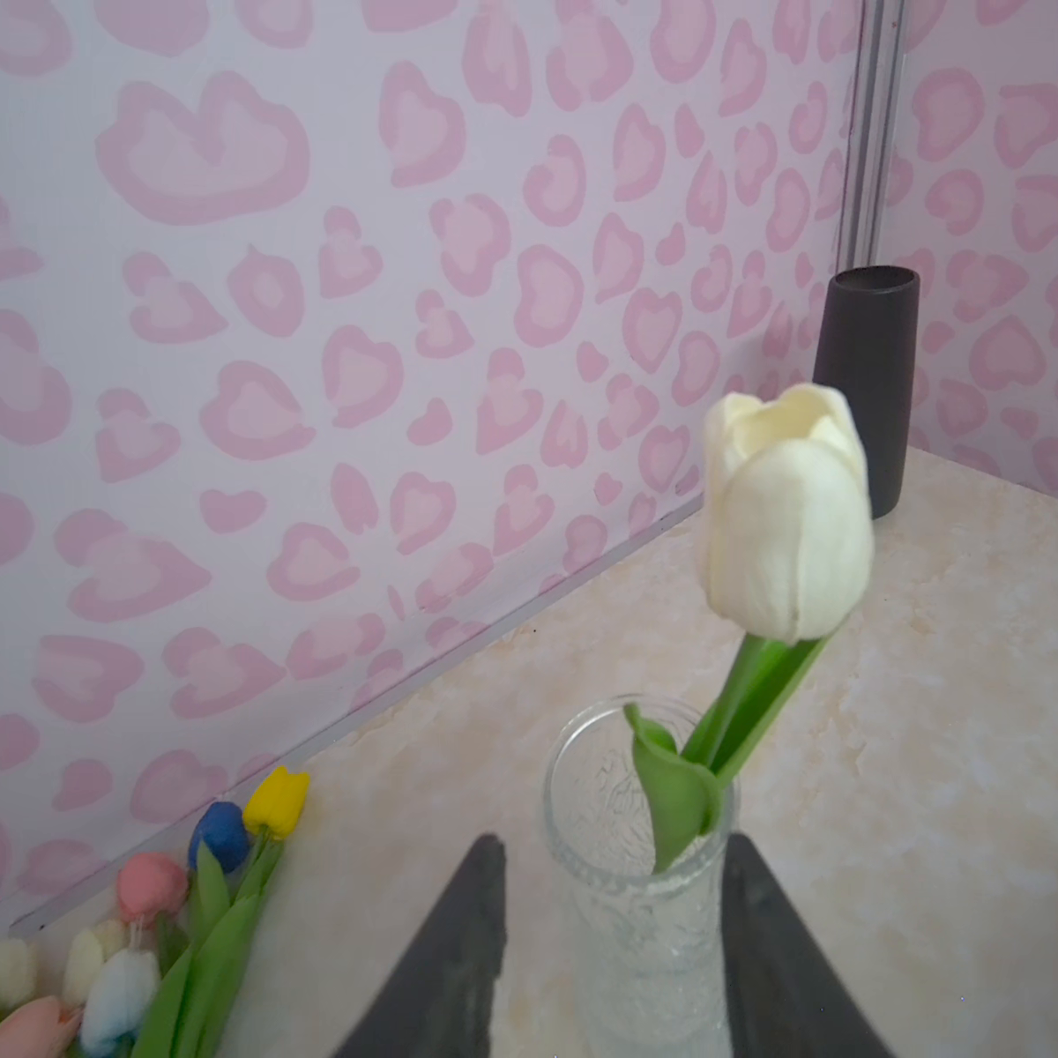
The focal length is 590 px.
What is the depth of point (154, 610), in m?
0.389
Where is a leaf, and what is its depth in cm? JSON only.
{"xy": [167, 1001], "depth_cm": 30.1}
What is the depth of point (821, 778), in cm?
39.6
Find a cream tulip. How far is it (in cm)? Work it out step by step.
Pixel: (785, 548)
Opposite edges: (770, 403), (794, 641)
Size in pixels = sqrt((794 - 770)**2 + (641 - 403)**2) = 239 px
True size ~ 3.9 cm
Depth = focal length * true size / size in pixels = 590 * 3.9 / 239 = 9.6 cm
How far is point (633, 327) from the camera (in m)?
0.547
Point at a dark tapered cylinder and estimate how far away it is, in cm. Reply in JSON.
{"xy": [868, 332], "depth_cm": 49.6}
